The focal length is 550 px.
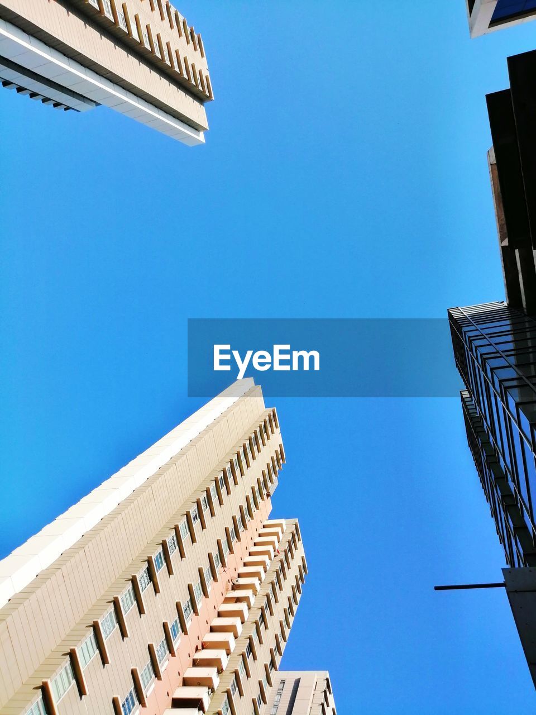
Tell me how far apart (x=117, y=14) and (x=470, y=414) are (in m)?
46.4

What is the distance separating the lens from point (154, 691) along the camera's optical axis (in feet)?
81.3

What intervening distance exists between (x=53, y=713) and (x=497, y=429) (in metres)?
19.9

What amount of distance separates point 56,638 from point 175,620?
954 centimetres

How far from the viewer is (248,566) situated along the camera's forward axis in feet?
135

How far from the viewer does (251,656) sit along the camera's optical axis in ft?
119

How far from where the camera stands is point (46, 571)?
808 inches

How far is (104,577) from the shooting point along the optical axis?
23234mm

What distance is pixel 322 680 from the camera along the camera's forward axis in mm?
67438

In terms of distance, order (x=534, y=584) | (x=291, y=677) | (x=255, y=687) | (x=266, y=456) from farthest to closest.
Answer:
(x=291, y=677) > (x=266, y=456) > (x=255, y=687) > (x=534, y=584)

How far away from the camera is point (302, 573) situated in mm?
55312

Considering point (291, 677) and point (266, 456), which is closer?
point (266, 456)

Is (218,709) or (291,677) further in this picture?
(291,677)

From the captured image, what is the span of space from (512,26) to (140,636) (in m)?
33.3

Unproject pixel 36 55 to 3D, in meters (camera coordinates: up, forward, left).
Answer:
(21.80, 39.94, 16.69)

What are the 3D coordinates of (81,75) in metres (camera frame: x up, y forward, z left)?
(22.77, 44.78, 15.10)

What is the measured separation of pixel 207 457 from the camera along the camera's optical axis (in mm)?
37406

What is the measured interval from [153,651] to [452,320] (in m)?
31.4

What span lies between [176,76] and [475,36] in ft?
145

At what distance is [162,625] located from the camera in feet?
86.2

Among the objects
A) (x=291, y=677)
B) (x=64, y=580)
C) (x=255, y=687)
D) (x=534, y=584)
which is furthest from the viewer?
(x=291, y=677)

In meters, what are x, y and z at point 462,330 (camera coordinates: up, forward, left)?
(1.71, 35.00, -12.29)
